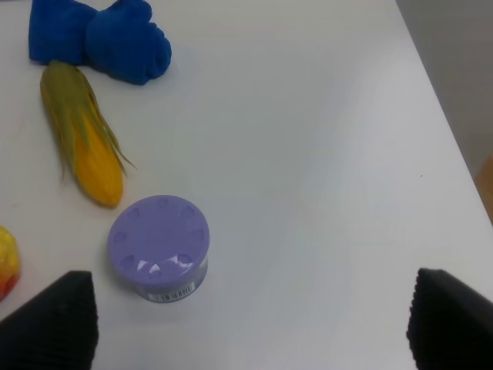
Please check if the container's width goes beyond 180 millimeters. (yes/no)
No.
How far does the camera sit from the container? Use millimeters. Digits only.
359
